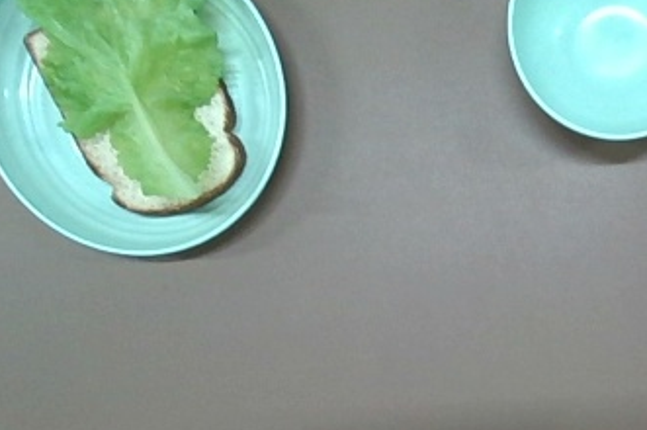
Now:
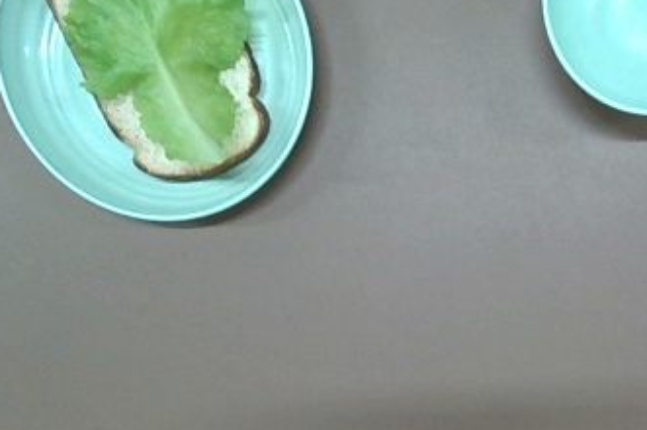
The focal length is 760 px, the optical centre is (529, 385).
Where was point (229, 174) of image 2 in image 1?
[206, 208]
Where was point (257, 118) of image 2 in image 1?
[232, 152]
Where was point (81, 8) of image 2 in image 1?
[58, 51]
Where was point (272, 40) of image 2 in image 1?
[246, 76]
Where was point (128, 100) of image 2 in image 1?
[105, 139]
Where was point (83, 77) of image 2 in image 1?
[61, 117]
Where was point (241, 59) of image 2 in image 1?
[216, 96]
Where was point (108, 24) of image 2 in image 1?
[85, 65]
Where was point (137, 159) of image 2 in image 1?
[116, 195]
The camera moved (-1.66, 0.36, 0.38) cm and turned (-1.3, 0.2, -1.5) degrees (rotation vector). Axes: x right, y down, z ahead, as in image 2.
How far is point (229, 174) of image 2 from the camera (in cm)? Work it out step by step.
In image 1: (206, 208)
Lens distortion: small
Corrected for the turn = (206, 208) rotated by (1.3, -0.2, 1.5) degrees = (206, 181)
Shift in x = 206 − 229 = -23 px
Pixels from centre = 206 − 529 = -323 px
Depth = (focal length × move right − pixels from centre × move ahead) / shift = (760 × (-1.66) − (-323) × 0.38) / (-23) = (-1261.6 − (-122.74)) / (-23) = -1138.86 / (-23) = 49.5 cm
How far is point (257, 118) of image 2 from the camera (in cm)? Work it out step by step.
In image 1: (232, 152)
Lens distortion: small
Corrected for the turn = (232, 152) rotated by (1.3, -0.2, 1.5) degrees = (233, 125)
Shift in x = 233 − 257 = -24 px
Pixels from centre = 233 − 529 = -296 px
Depth = (focal length × move right − pixels from centre × move ahead) / shift = (760 × (-1.66) − (-296) × 0.38) / (-24) = (-1261.6 − (-112.48)) / (-24) = -1149.12 / (-24) = 47.9 cm
